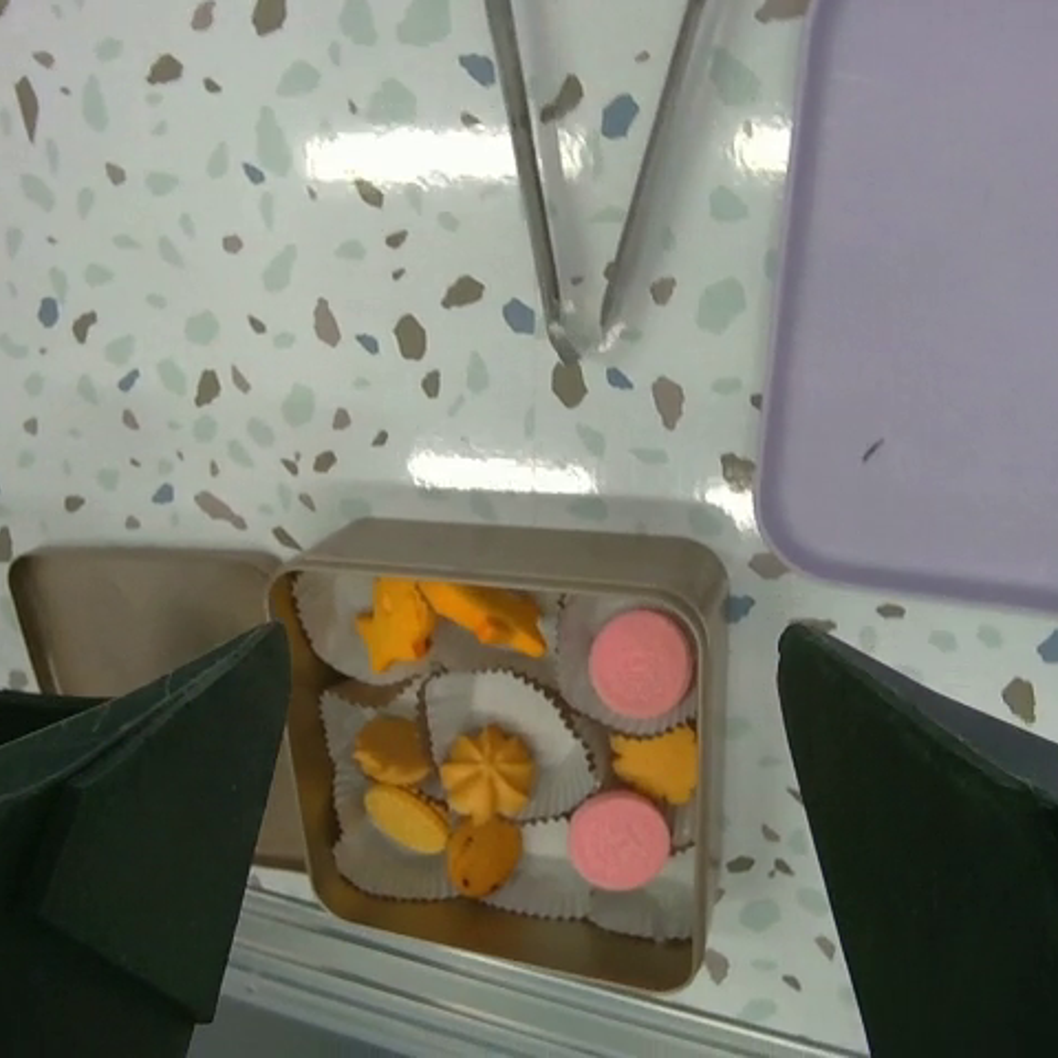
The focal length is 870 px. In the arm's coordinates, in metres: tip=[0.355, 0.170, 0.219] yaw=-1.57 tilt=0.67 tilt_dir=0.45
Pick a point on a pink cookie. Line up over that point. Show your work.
Pink cookie: pixel (618, 838)
Going straight down, the gripper lands at: (712, 446)
Gap right in the image ≈ -0.028 m
Gap up in the image ≈ -0.167 m
Image right, in the arm's axes = (cos(yaw), sin(yaw)) = (cos(-1.57), sin(-1.57)) = (0.001, -1.000)
Image up, in the arm's axes = (-sin(yaw), cos(yaw)) = (1.000, 0.001)
Move = gap right × image right + gap up × image up = -0.028 × (0.001, -1.000) + (-0.167) × (1.000, 0.001) = (-0.167, 0.028) m
Target = tip + move = (0.355, 0.170) + (-0.167, 0.028) = (0.188, 0.198) m
Distance to move = √((-0.167)² + 0.028²) = 0.169 m
Lined up before moving (within 0.02 m)? 0.169 ≥ 0.02, so no
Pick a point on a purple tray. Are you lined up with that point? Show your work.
Purple tray: pixel (999, 380)
Going straight down, the gripper lands at: (712, 446)
Gap right in the image ≈ 0.097 m
Gap up in the image ≈ 0.030 m
Image right, in the arm's axes = (cos(yaw), sin(yaw)) = (cos(-1.57), sin(-1.57)) = (0.001, -1.000)
Image up, in the arm's axes = (-sin(yaw), cos(yaw)) = (1.000, 0.001)
Move = gap right × image right + gap up × image up = 0.097 × (0.001, -1.000) + 0.030 × (1.000, 0.001) = (0.030, -0.097) m
Target = tip + move = (0.355, 0.170) + (0.030, -0.097) = (0.385, 0.073) m
Distance to move = √(0.030² + (-0.097)²) = 0.102 m
Lined up (within 0.02 m)? 0.102 ≥ 0.02, so no
